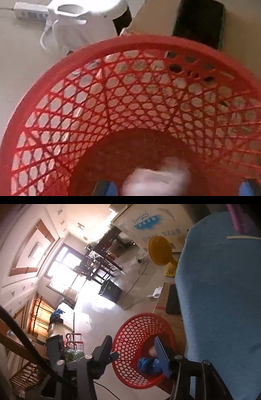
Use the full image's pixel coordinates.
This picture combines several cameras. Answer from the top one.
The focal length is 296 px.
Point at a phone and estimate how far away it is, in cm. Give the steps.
Pixel: (199, 19)
Endpoints: (177, 13), (224, 27)
Apparent span = √((224 − 177)² + (27 − 13)²) = 49 px
True span ≈ 7.0 cm
Distance = focal length × true span / apparent span = 296 × 7.0 / 49 = 42.3 cm
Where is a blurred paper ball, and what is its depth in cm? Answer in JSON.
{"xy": [155, 189], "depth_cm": 28.4}
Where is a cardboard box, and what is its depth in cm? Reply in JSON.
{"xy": [254, 40], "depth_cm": 43.5}
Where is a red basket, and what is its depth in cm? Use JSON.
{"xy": [61, 117], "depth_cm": 22.8}
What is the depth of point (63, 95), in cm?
22.0
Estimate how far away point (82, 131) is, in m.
0.276
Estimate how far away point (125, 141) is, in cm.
31.3
